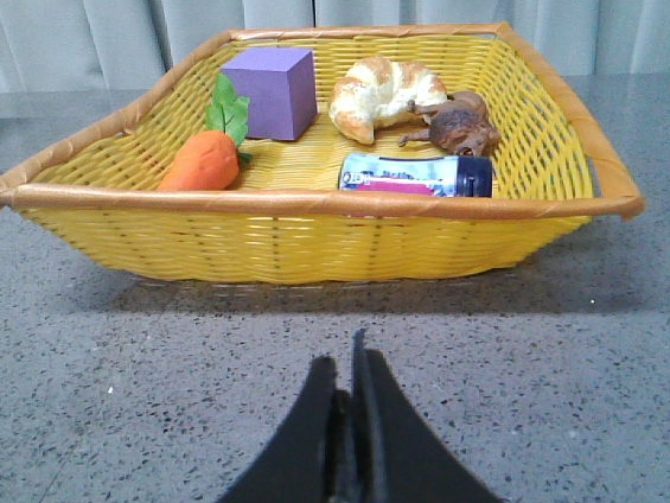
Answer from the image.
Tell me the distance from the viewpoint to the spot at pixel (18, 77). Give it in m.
Approx. 0.782 m.

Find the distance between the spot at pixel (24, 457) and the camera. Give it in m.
Approx. 0.215 m.

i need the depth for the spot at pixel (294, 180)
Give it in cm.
Approx. 42.7 cm.

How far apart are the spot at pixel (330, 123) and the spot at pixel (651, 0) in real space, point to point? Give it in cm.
Approx. 42.1 cm.

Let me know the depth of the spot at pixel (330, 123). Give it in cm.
Approx. 52.3 cm.

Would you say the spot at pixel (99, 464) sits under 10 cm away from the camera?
No.

